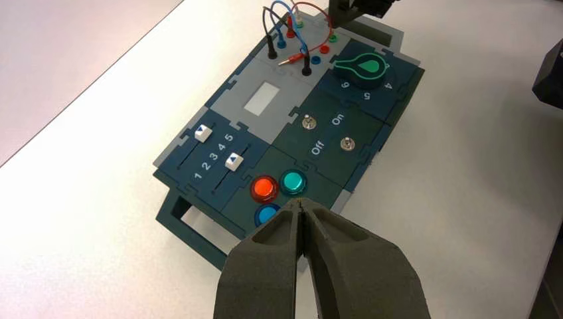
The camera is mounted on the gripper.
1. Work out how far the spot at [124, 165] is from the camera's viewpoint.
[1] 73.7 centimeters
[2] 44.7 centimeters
2
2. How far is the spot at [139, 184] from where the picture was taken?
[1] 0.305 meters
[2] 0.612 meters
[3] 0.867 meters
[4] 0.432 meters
4
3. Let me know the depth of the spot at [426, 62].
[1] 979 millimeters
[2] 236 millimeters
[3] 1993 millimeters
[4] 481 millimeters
4
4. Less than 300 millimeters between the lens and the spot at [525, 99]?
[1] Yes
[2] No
2
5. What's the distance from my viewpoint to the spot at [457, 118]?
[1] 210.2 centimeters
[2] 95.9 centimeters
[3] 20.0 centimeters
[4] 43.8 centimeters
4
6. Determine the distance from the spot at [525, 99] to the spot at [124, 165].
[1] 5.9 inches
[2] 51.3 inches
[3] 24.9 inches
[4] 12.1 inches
3
